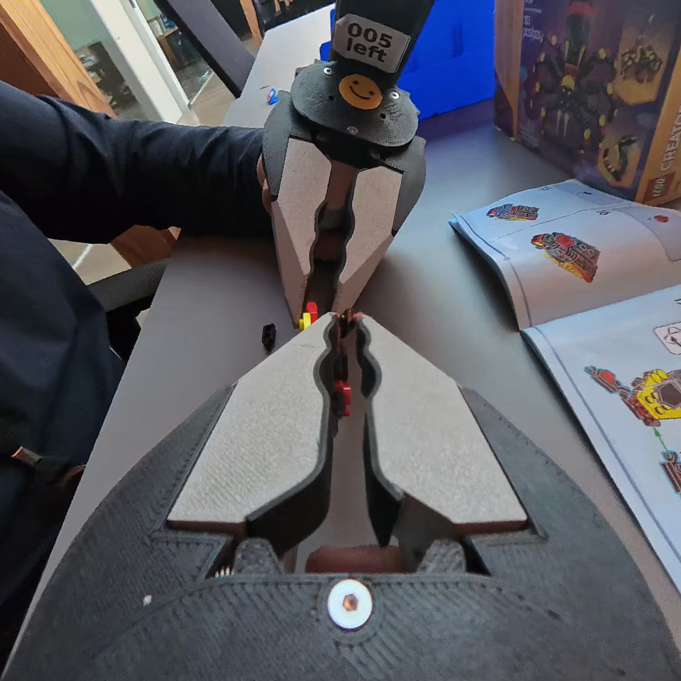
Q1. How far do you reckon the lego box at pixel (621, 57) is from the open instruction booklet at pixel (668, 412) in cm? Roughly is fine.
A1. Around 20 centimeters.

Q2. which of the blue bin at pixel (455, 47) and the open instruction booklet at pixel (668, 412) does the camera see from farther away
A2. The blue bin.

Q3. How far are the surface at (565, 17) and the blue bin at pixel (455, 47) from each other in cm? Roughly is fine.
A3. Around 18 centimeters.

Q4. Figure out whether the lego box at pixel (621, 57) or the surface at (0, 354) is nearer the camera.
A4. The lego box at pixel (621, 57).

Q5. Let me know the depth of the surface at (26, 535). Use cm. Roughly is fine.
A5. Around 25 centimeters.

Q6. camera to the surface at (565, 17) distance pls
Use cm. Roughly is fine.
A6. Around 24 centimeters.

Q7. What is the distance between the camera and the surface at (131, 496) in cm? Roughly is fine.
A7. Around 7 centimeters.

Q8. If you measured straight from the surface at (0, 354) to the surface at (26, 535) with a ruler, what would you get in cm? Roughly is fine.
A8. Around 13 centimeters.

